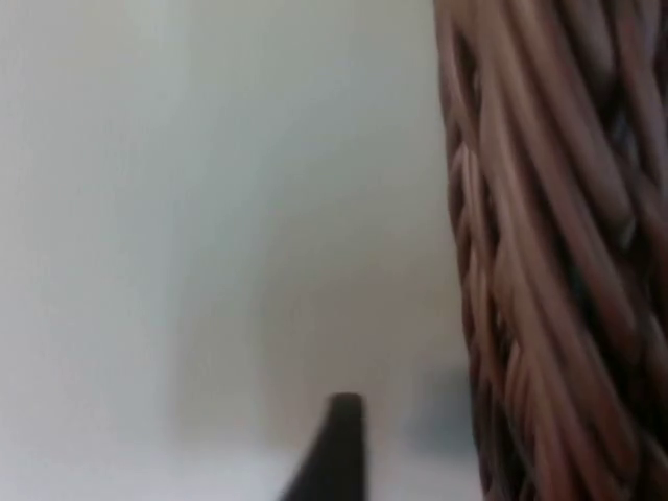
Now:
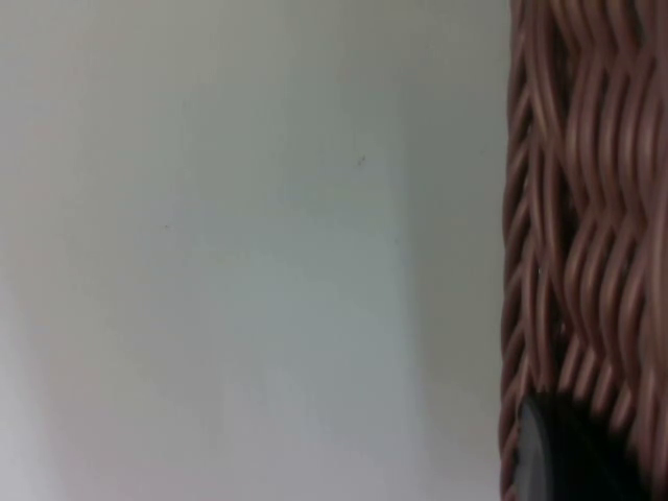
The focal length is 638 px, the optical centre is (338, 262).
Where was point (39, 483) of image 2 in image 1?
out of view
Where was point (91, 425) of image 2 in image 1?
out of view
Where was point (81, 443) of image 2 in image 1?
out of view
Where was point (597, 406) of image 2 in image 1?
moved
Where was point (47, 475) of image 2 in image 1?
out of view
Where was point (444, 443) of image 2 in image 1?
out of view
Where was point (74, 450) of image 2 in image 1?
out of view
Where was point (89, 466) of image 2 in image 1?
out of view
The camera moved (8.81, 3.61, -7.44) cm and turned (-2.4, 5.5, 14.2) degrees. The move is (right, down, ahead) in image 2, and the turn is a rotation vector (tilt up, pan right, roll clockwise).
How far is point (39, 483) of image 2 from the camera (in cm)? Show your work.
Match in image 1: out of view, so can't triangulate
Depth by eye ≈ 21.1 cm
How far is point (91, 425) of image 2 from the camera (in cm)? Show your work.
Match in image 1: out of view, so can't triangulate
Depth by eye ≈ 21.5 cm
